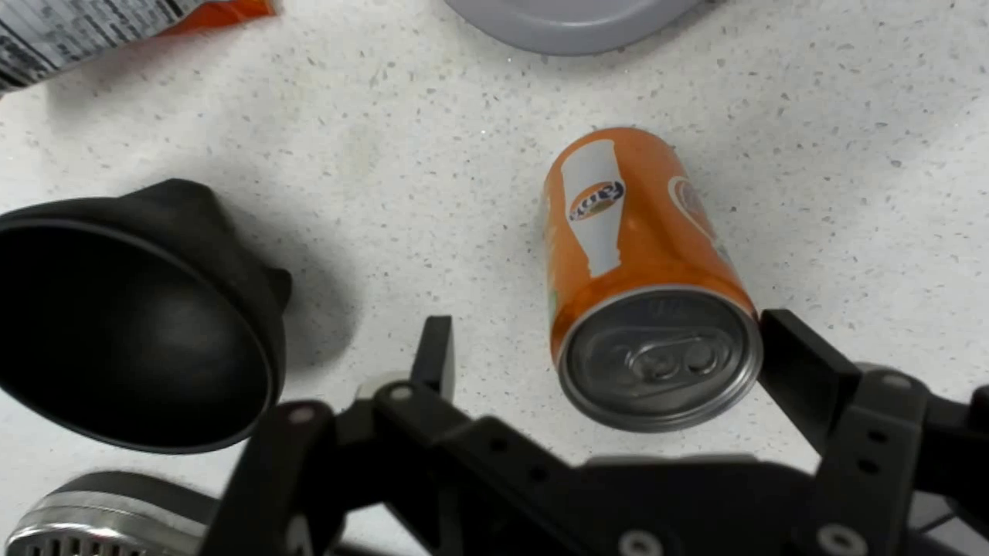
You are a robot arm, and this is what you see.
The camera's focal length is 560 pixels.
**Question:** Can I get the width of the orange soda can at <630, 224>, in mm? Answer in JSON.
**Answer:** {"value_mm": 51}

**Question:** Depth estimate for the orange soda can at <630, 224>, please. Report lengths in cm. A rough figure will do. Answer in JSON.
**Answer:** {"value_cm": 16}

